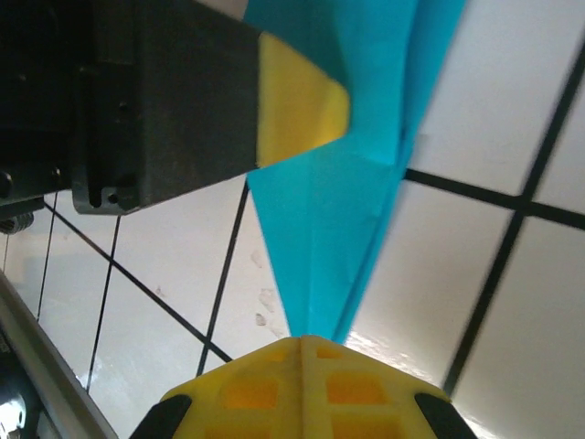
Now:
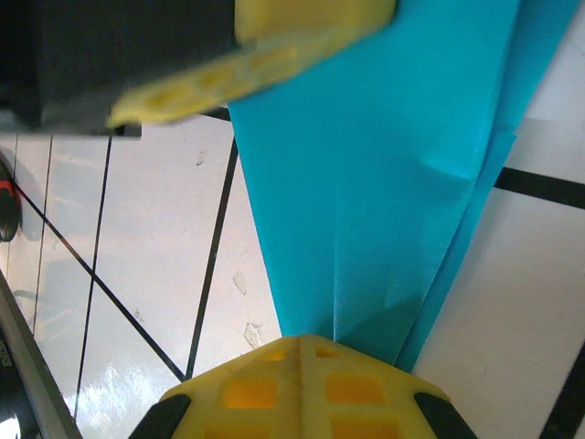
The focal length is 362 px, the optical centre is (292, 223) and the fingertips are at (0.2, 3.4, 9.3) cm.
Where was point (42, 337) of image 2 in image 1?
[49, 319]
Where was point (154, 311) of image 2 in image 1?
[176, 287]
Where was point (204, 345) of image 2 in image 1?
[223, 311]
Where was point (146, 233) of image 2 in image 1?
[169, 224]
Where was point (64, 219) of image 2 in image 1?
[79, 213]
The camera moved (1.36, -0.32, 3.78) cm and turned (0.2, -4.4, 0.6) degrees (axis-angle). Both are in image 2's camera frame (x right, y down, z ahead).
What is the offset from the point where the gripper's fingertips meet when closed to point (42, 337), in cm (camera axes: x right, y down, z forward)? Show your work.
Same point in image 1: (49, 319)
Lens distortion: small
Without the rotation = (49, 319) rotated by (-0.2, 4.4, -0.6) degrees = (88, 318)
Shift in x = 88 - 42 = 46 px
Pixels from centre = 88 - 292 = -204 px
Depth = (focal length * move right - pixels from centre * move ahead) / shift = (362 * 1.36 - (-204) * 3.78) / 46 = (492.32 - (-771.12)) / 46 = 1263.44 / 46 = 27.5 cm
Right of the camera: about -19.3 cm
Down from the camera: about 8.7 cm
From the fingertips = (right, down, depth) - fingertips = (-19.3, 8.7, 27.5) - (0.2, 3.4, 9.3) = (-19.5, 5.3, 18.2) cm
Between the fingers? no
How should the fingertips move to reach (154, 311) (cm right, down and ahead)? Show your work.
Same point in image 1: (176, 287)
Lens distortion: small
Without the rotation = (176, 287) rotated by (-0.2, 4.4, -0.6) degrees = (207, 288)
Shift in x = 207 - 154 = 53 px
Pixels from centre = 207 - 292 = -85 px
Depth = (focal length * move right - pixels from centre * move ahead) / shift = (362 * 1.36 - (-85) * 3.78) / 53 = (492.32 - (-321.3)) / 53 = 813.62 / 53 = 15.4 cm
Right of the camera = (x - centre x) * depth / focal length = (154 - 292) * 15.4 / 362 = -5.9 cm
Down from the camera = (y - centre y) * depth / focal length = (311 - 223) * 15.4 / 362 = 3.7 cm
From the fingertips = (right, down, depth) - fingertips = (-5.9, 3.7, 15.4) - (0.2, 3.4, 9.3) = (-6.1, 0.3, 6.1) cm
Between the fingers? no
